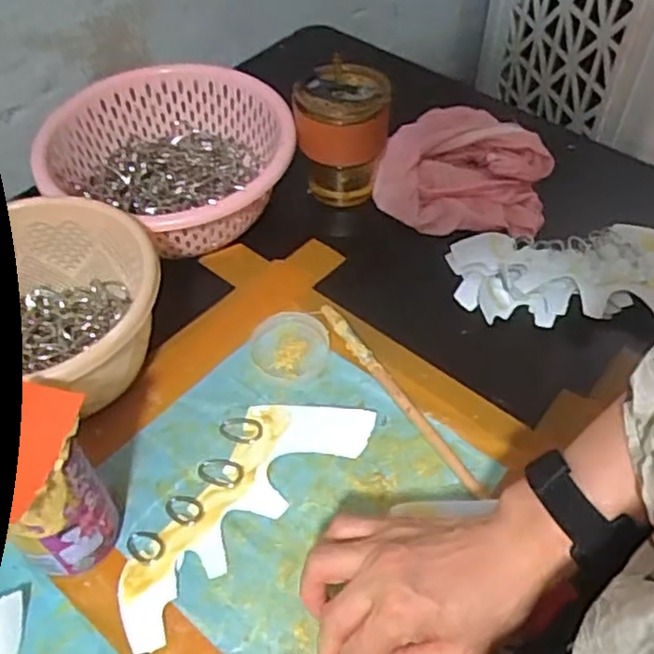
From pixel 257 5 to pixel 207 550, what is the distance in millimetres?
614

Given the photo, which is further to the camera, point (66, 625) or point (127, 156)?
point (127, 156)

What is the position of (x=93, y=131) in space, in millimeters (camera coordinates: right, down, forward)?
(-222, -185, 645)

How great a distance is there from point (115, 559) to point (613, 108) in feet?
2.493

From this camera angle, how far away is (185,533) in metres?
0.460

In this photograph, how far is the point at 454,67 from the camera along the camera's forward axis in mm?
1092

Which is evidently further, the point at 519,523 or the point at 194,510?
the point at 194,510

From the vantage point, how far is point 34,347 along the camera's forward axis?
53.2 cm

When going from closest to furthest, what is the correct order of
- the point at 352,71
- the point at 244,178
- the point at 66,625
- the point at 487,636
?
the point at 487,636 < the point at 66,625 < the point at 352,71 < the point at 244,178

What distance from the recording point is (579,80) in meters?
0.864

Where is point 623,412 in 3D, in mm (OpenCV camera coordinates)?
(151, 43, 346)

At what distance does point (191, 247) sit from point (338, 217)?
145 millimetres

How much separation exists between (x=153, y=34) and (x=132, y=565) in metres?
0.528

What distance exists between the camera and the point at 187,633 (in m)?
0.426

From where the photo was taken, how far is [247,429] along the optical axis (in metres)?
0.510

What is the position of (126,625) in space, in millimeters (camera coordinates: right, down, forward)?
(-126, 188, 427)

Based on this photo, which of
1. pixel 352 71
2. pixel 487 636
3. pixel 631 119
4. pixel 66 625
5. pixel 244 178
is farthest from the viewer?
pixel 631 119

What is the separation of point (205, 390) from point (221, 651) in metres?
0.191

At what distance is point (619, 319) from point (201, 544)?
37.5cm

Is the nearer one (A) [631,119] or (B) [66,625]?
(B) [66,625]

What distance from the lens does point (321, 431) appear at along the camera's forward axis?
505 mm

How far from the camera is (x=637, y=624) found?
0.254 metres

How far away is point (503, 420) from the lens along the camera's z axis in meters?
0.517
